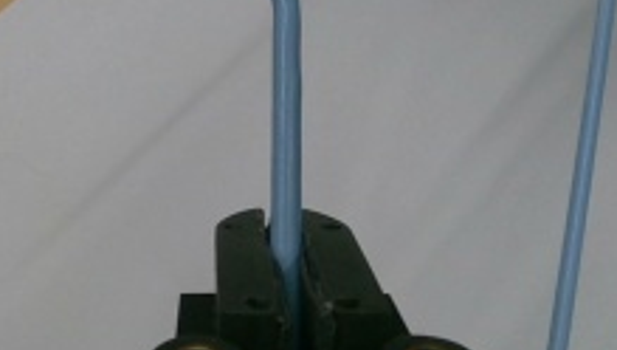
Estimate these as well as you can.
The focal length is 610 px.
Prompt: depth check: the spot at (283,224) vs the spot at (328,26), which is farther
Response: The spot at (328,26).

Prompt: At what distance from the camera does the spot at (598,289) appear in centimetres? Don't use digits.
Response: Twenty-six centimetres.

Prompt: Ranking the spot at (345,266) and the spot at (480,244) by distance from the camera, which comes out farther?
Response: The spot at (480,244).

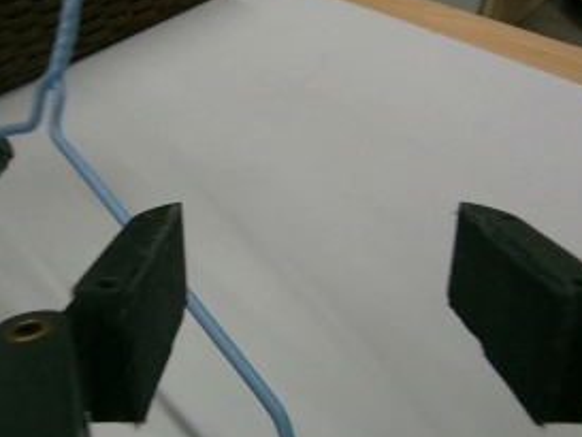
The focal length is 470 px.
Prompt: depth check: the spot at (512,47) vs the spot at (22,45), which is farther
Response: The spot at (512,47).

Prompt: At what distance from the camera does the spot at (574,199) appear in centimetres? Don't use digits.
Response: Twenty-eight centimetres.

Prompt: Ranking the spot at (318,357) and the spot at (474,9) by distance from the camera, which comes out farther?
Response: The spot at (474,9).

